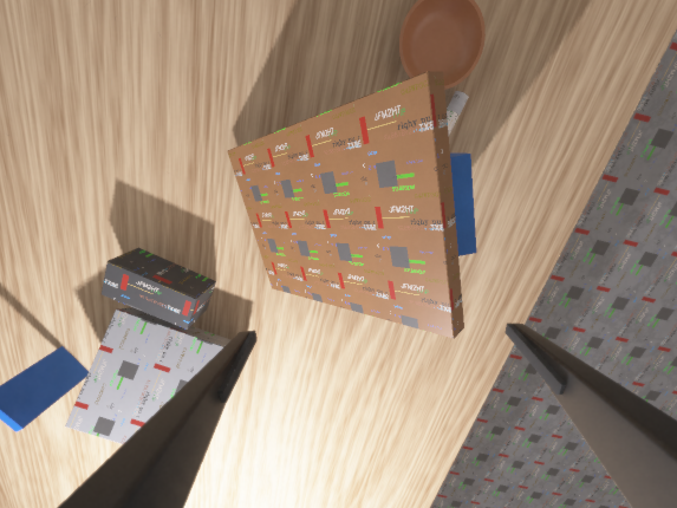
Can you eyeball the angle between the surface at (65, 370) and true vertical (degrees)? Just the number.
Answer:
0
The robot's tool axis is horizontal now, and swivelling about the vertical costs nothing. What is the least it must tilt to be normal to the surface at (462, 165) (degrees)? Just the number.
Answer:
90
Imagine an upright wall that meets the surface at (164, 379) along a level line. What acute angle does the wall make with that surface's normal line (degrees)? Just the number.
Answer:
26
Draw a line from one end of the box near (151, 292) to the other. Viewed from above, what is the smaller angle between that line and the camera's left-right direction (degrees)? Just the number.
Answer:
25
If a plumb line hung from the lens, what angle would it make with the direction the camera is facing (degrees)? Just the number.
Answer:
18
